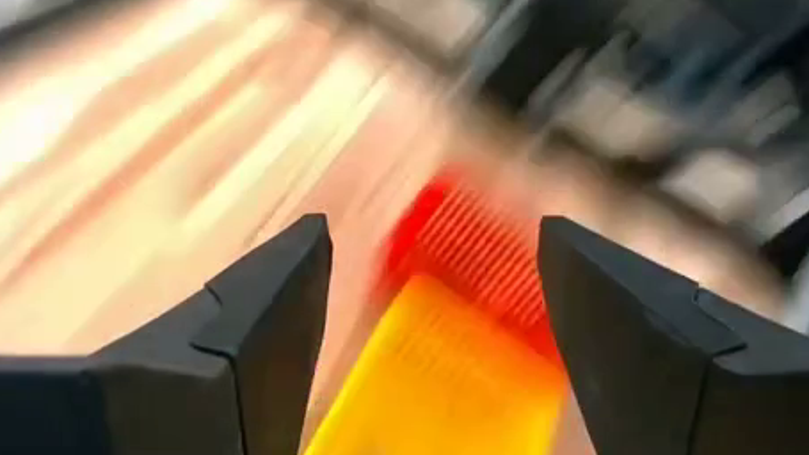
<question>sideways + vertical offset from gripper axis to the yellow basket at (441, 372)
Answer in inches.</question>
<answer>right 0.9 inches; down 8.1 inches</answer>
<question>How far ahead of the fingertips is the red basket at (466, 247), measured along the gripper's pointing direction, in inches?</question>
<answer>12.2 inches</answer>
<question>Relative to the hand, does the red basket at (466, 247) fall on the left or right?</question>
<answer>right</answer>
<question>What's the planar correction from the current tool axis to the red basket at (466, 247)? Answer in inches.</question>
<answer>right 2.0 inches; down 7.1 inches</answer>
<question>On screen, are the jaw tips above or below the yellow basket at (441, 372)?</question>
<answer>above</answer>
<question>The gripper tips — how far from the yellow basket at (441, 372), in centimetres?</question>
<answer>28.8 centimetres</answer>
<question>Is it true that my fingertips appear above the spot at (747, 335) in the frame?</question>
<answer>yes</answer>
